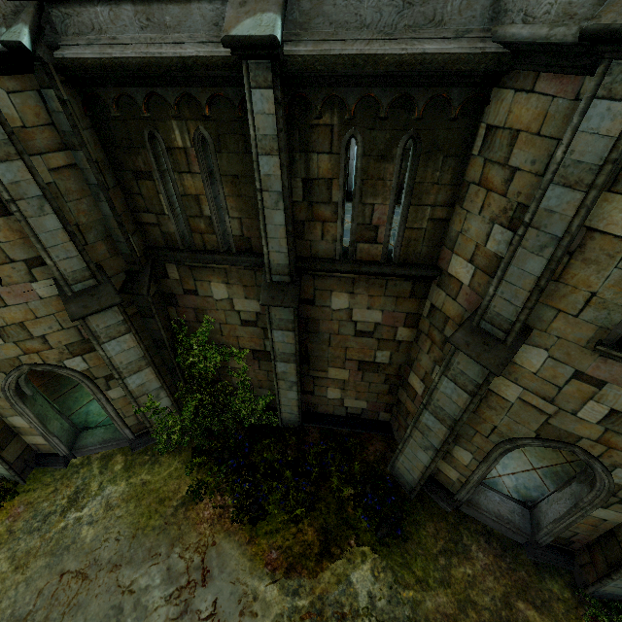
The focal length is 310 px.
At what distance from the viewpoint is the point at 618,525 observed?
21.1 ft

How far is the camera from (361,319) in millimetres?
7793

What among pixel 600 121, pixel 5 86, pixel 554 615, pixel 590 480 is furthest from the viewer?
pixel 554 615

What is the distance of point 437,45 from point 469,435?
742cm

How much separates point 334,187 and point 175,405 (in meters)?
7.60

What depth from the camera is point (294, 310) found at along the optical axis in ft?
23.5

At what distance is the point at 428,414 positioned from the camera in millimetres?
7168

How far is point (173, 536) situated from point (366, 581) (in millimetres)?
4953

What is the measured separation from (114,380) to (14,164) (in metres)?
5.50

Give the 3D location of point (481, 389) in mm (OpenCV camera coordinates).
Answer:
(3177, 1457, 5793)

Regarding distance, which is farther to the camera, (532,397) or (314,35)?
(532,397)

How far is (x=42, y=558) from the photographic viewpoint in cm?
779

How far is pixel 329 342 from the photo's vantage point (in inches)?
331

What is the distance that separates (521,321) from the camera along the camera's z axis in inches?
195

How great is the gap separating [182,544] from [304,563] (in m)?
3.15

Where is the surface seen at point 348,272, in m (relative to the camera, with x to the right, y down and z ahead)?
(0.84, -0.86, 6.96)

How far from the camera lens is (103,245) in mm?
6812

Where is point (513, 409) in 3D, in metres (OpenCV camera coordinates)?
(3.99, 1.94, 6.12)

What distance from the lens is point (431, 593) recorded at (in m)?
7.29

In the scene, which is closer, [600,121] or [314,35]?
[600,121]

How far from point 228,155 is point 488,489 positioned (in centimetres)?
1054

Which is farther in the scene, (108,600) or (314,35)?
(108,600)

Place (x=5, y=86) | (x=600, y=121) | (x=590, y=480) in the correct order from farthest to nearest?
1. (x=590, y=480)
2. (x=5, y=86)
3. (x=600, y=121)
